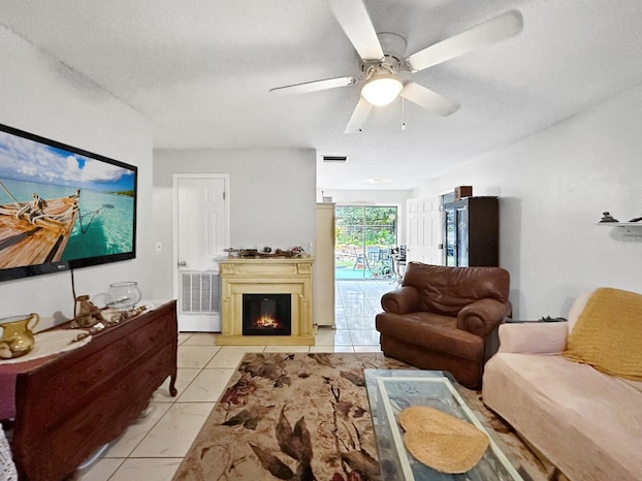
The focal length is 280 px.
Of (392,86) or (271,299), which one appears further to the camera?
(271,299)

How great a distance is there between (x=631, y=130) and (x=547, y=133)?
2.65ft

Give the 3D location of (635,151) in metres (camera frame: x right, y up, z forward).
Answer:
(2.37, 0.67, 2.11)

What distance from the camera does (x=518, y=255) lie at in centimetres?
334

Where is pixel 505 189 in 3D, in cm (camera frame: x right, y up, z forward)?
(234, 65, 357)

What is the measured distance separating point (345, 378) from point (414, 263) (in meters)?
1.61

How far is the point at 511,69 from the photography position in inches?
71.9

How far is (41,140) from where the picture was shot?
1630mm

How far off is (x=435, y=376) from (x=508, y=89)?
85.4 inches

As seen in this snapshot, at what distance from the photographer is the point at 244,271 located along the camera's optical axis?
11.2 feet

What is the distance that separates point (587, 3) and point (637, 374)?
1.98m

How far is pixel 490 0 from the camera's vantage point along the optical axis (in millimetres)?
1273

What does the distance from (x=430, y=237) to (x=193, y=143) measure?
413 centimetres

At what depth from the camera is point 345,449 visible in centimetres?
173

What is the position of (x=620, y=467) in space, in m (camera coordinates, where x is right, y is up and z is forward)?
(1.22, -0.92, 1.15)

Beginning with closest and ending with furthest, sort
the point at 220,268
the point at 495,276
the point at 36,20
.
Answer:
the point at 36,20, the point at 495,276, the point at 220,268

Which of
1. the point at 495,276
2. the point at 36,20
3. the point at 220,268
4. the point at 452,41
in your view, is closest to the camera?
the point at 452,41

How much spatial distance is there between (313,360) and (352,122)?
7.54 feet

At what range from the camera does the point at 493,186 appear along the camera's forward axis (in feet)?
12.5

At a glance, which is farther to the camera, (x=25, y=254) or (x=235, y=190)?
(x=235, y=190)

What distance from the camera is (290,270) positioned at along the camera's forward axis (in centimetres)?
341

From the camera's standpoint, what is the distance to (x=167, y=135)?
124 inches

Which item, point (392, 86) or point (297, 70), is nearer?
point (392, 86)
